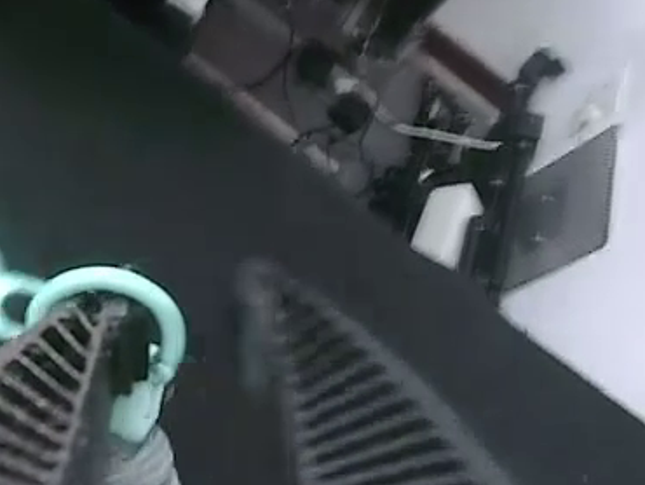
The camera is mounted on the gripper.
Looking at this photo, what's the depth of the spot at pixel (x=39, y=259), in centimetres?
Around 34.7 cm.
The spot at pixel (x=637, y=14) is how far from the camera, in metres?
Around 1.469 m.
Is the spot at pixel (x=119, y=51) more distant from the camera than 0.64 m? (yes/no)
No.
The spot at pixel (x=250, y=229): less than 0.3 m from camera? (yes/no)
No.
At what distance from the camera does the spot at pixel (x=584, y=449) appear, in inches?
Around 18.6 in.
